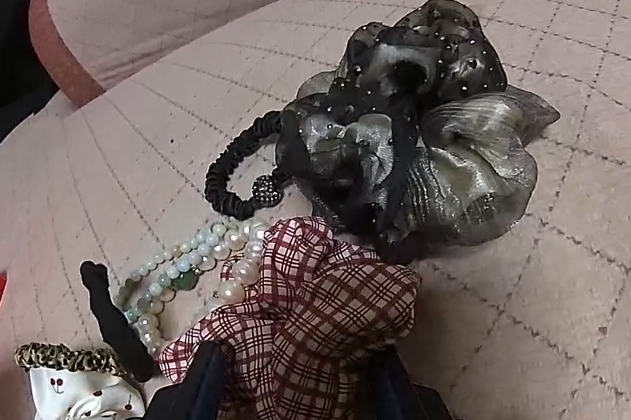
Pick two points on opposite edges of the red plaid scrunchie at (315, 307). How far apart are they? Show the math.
True span: about 5.7 cm
Edge pixels: (249, 400), (354, 246)
Span in the image = sqrt((354 - 249)^2 + (400 - 246)^2) = 186 px
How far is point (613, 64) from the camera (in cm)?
12.6
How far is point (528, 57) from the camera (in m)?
0.152
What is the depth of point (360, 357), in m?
0.105
